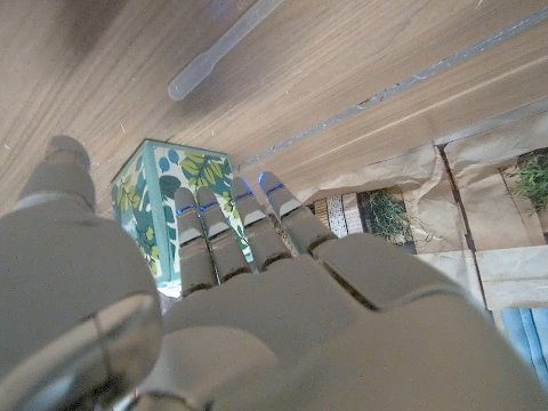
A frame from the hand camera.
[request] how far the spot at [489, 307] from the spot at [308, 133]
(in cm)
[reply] approximately 37.4 centimetres
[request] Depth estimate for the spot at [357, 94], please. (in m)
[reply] approximately 0.276 metres
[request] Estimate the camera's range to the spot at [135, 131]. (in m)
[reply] approximately 0.217 metres
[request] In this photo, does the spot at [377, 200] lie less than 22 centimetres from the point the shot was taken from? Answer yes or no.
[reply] no
